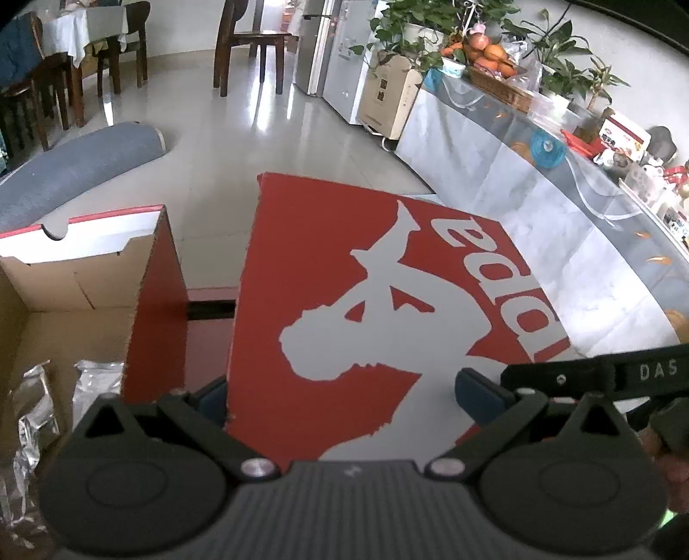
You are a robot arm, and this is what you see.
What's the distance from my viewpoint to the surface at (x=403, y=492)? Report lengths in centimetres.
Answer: 5
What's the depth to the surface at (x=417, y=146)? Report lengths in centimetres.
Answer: 110
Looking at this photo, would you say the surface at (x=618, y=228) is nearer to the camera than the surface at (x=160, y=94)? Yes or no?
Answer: yes
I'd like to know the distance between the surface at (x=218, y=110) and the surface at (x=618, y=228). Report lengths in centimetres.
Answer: 175
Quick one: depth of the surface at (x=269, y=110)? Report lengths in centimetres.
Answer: 144
